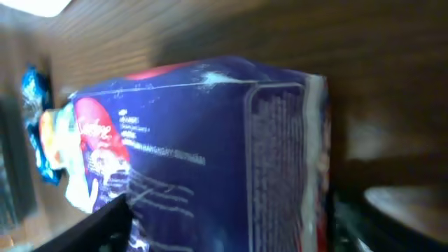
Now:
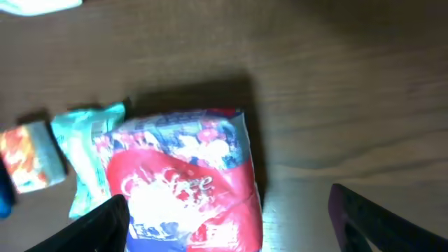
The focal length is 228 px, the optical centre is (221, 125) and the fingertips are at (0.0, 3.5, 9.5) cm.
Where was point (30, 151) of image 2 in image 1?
[50, 133]
